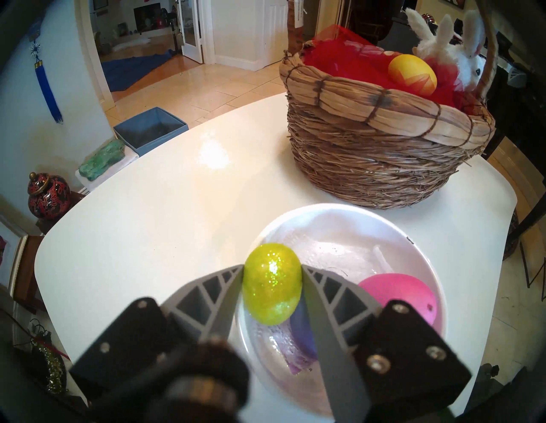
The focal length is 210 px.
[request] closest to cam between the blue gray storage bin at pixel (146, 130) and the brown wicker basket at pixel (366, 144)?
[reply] brown wicker basket
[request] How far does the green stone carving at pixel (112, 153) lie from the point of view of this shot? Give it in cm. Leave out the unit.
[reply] 93.2
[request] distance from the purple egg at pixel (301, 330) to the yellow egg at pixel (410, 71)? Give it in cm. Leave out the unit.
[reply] 24.2
